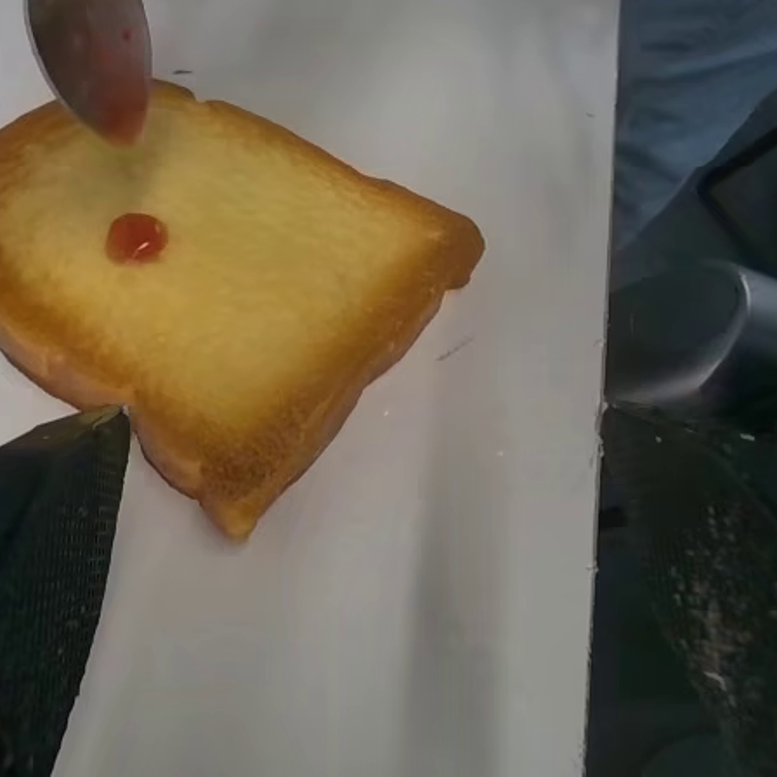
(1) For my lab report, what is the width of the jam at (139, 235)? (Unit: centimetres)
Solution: 1.6cm
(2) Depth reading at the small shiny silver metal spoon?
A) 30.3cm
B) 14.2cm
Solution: B
